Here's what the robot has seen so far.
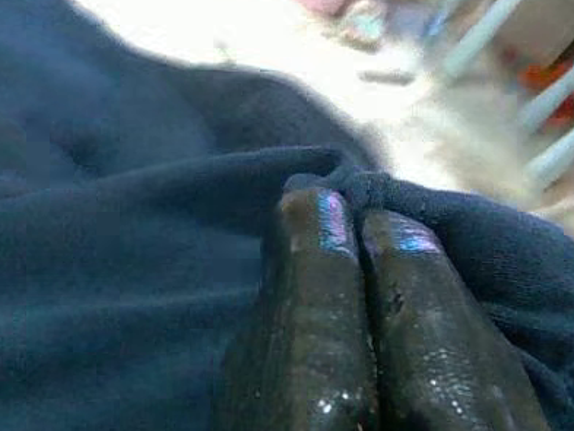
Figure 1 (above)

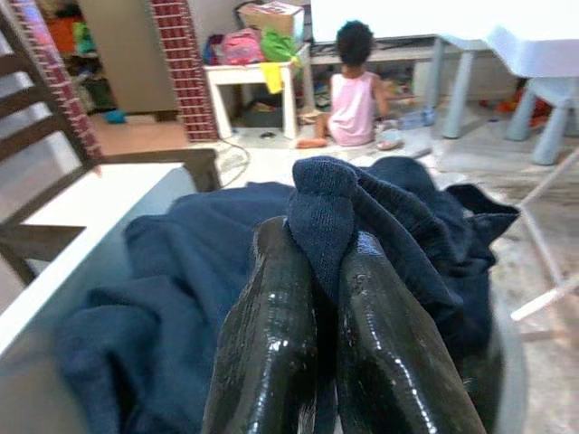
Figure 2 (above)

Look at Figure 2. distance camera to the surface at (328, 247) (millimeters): 74
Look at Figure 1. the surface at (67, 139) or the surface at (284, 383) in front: surface at (284, 383)
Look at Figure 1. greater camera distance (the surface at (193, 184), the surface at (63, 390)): surface at (193, 184)
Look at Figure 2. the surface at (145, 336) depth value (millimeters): 229
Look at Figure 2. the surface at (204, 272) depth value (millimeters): 261
